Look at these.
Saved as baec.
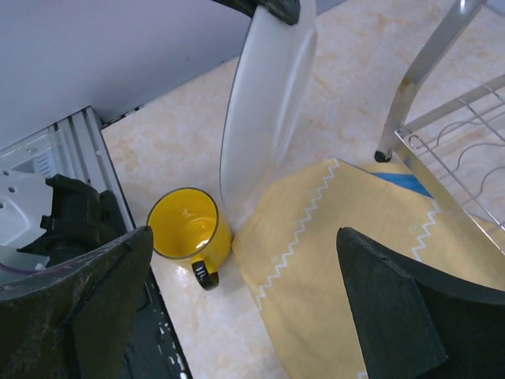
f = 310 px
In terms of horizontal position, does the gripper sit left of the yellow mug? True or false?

False

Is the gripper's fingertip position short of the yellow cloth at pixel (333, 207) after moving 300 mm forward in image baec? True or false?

False

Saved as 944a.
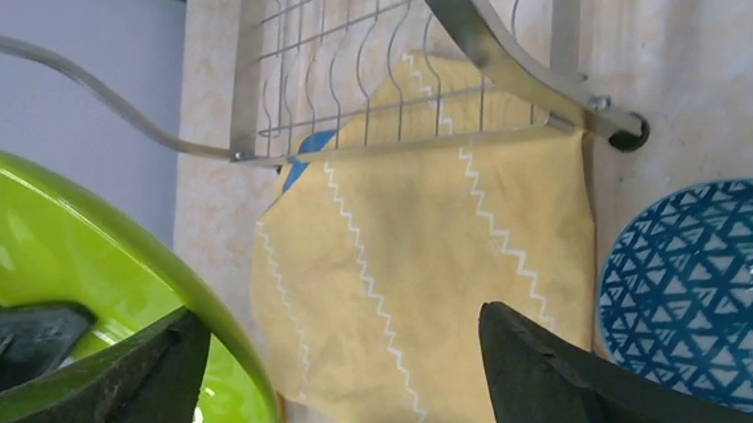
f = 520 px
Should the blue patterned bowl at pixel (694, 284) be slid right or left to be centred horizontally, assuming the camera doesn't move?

left

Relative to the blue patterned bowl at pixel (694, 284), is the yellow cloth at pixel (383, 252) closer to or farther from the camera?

farther

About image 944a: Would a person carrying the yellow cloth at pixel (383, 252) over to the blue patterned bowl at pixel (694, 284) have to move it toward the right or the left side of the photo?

right

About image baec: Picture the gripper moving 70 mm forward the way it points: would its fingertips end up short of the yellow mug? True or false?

True

